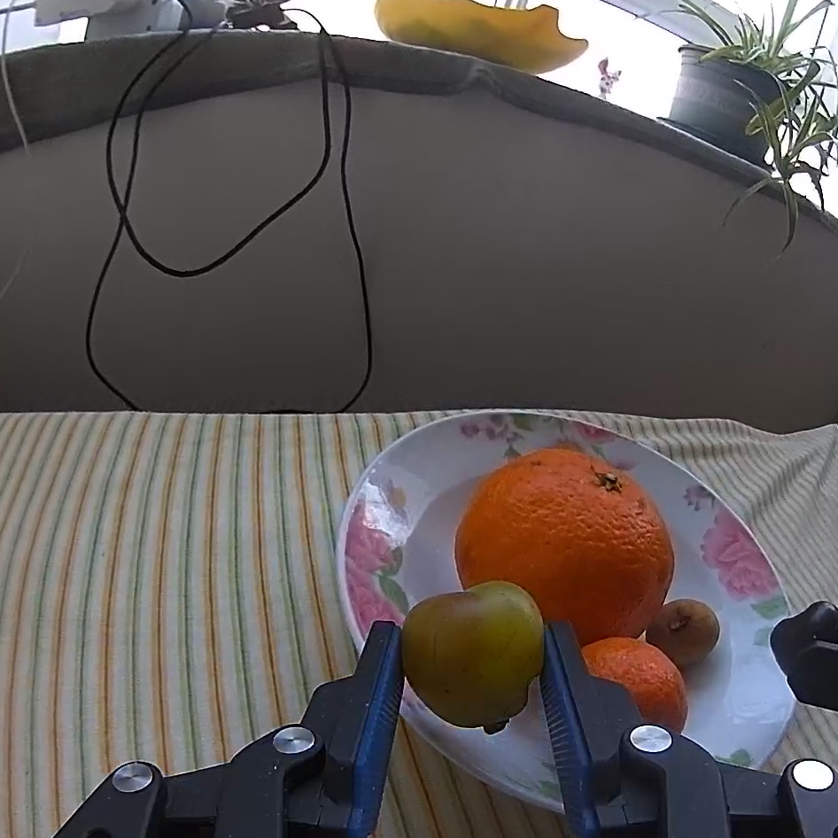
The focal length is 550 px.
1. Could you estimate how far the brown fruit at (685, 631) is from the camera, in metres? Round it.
0.18 metres
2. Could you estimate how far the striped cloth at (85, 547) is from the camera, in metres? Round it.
0.17 metres
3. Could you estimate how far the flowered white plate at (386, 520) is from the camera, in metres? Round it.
0.19 metres
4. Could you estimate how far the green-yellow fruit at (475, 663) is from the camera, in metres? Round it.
0.11 metres
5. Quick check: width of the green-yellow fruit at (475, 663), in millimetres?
30 millimetres
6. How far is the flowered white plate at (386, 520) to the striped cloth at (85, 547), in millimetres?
118 millimetres
